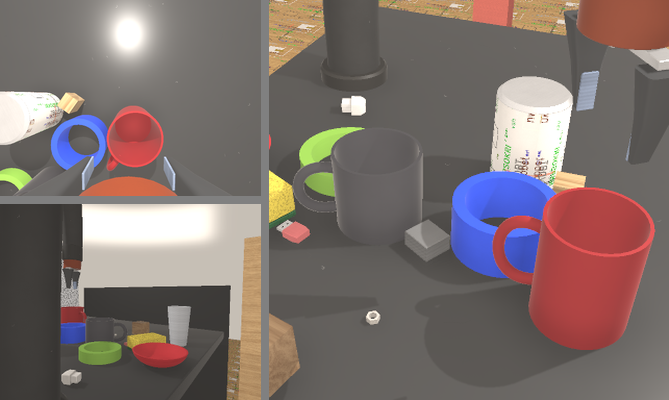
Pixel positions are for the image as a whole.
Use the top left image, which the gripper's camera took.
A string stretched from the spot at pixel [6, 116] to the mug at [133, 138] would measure 215 millimeters.
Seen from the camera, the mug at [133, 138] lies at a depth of 302 millimeters.
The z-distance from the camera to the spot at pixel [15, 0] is 296 millimeters.
